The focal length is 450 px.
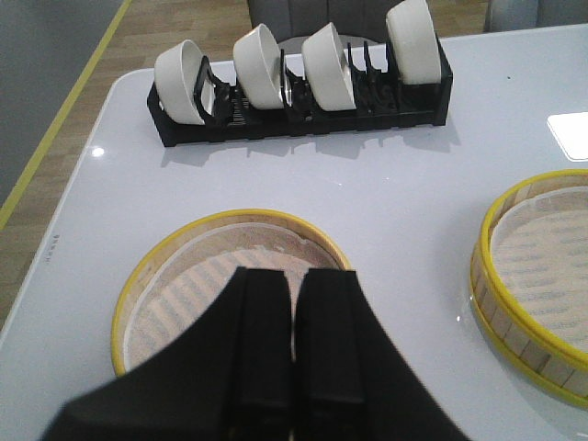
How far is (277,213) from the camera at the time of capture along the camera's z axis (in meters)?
0.465

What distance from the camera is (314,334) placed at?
8.7 cm

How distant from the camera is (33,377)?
43.7 cm

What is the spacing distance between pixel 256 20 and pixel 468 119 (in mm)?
923

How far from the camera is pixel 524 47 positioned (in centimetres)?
73.5

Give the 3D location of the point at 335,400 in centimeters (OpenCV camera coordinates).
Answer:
(0.6, 3.1, 7.1)

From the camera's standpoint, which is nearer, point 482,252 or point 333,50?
point 482,252

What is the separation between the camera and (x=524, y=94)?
65.5cm

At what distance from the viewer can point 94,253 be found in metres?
0.535

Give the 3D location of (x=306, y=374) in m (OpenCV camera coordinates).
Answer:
(0.002, 0.029, 0.077)

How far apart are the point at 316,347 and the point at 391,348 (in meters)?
0.015

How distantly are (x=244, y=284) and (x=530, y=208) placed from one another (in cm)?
43.9

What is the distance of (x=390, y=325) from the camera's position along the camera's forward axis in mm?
435

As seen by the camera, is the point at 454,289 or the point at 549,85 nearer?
the point at 454,289

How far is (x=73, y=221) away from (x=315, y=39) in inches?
15.25

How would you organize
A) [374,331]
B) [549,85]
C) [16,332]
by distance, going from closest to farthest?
[374,331], [16,332], [549,85]

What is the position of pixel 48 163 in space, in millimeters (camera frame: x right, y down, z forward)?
(-1131, -166, 2084)

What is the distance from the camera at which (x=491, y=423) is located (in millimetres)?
369

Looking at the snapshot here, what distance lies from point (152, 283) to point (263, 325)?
0.393 meters

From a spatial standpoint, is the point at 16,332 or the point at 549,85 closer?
the point at 16,332

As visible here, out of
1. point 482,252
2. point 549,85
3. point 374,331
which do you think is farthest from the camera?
point 549,85

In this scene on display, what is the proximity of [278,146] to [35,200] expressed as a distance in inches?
66.19

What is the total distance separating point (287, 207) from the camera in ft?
1.819
